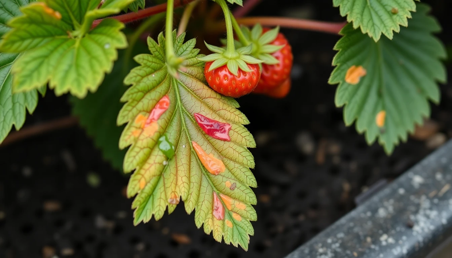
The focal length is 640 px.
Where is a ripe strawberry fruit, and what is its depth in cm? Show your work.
Position in the image: (277, 69)
Endpoints: (265, 91), (285, 37)
Span in pixels = sqrt((285 - 265)^2 + (91 - 37)^2) = 58 px
True span ≈ 2.6 cm
Depth = focal length * true span / span in pixels = 640 * 2.6 / 58 = 28.7 cm
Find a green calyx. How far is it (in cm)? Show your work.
Position in the image: (229, 59)
Endpoints: (198, 58), (263, 61)
Span in pixels = sqrt((263 - 198)^2 + (61 - 58)^2) = 65 px
True span ≈ 2.6 cm
Depth = focal length * true span / span in pixels = 640 * 2.6 / 65 = 25.6 cm
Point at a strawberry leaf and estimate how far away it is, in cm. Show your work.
Position in the image: (190, 143)
Endpoints: (148, 39), (228, 243)
Span in pixels = sqrt((228 - 148)^2 + (243 - 39)^2) = 219 px
True span ≈ 8.7 cm
Depth = focal length * true span / span in pixels = 640 * 8.7 / 219 = 25.4 cm
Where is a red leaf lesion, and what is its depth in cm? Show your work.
Position in the image: (213, 127)
Endpoints: (193, 115), (230, 137)
Span in pixels = sqrt((230 - 193)^2 + (137 - 115)^2) = 43 px
True span ≈ 1.7 cm
Depth = focal length * true span / span in pixels = 640 * 1.7 / 43 = 25.3 cm
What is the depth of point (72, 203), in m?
0.363
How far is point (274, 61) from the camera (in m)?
0.282
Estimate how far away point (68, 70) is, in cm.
22.9
